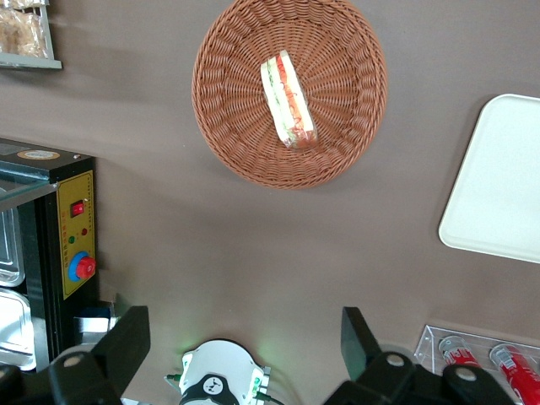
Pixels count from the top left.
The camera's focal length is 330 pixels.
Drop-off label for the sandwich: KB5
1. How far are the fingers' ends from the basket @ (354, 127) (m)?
Approximately 0.426 metres
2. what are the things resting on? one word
Table
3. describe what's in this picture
A wrapped sandwich sits in a round woven basket on a grey-brown surface, with a white tray, red cans in a clear bin and a black and yellow appliance around it.
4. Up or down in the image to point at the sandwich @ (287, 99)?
Up
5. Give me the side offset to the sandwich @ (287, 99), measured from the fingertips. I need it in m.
0.035 metres to the right
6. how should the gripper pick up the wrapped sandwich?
Grip it lightly across its narrow width so the soft filling isn't crushed.
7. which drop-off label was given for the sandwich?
The sandwich goes to KB5.
